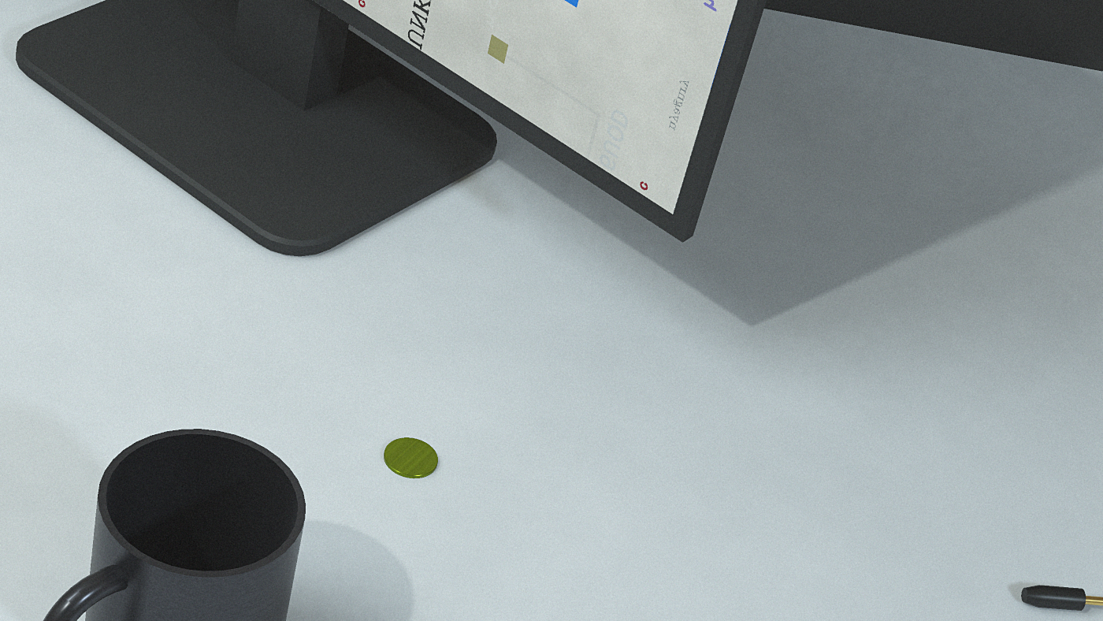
[request] Are the camera and the spot at pixel (849, 448) separated by more than 51 centimetres? Answer yes or no.
[reply] Yes.
[request] Find the distance between the coin seen at (410, 458) and the camera. Report lengths in cm. Number only.
[reply] 96.6
[request] How much larger is the depth of the spot at pixel (529, 147) than that of the plug seen at (1058, 597) in cm? Number only.
[reply] 20.0
[request] Tell me whether the spot at pixel (81, 509) is closer to the camera than the spot at pixel (153, 155). Answer yes or no.
[reply] Yes.
[request] Is the spot at pixel (931, 157) further back in the scene than the spot at pixel (421, 16)? Answer yes or no.
[reply] Yes.
